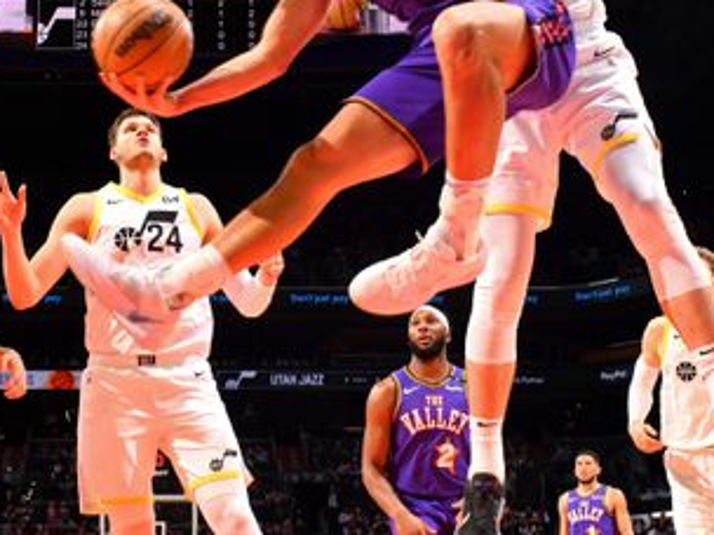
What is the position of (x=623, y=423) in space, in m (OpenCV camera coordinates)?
(6.62, 3.88, 36.51)

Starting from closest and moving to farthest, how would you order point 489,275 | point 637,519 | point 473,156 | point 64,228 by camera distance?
point 473,156 < point 489,275 < point 64,228 < point 637,519

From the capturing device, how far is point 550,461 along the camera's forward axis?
34192mm

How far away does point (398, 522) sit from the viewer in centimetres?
678

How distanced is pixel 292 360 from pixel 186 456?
29.5 metres

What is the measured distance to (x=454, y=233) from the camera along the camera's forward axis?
4.61 meters

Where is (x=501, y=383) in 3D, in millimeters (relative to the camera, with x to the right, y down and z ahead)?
(515, 416, 5200)

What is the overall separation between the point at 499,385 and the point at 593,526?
7397 millimetres

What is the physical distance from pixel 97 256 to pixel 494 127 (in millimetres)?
1368

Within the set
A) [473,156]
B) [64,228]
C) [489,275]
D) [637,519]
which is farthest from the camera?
[637,519]

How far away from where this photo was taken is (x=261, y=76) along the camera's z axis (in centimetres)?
467

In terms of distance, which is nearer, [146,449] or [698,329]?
[698,329]

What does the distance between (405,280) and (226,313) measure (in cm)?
3062

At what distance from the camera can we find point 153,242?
6.37 meters

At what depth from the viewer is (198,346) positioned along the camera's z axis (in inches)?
243

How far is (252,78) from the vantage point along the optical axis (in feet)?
15.2

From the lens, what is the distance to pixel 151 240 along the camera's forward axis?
637 centimetres

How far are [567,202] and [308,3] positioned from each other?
33360 mm

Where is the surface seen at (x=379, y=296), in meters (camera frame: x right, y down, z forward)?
(0.07, 0.10, 4.83)

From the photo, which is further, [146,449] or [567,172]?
[567,172]

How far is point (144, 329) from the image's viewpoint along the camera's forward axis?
16.4ft

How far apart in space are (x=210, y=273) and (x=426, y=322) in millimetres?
3635

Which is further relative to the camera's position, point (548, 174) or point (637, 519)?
point (637, 519)
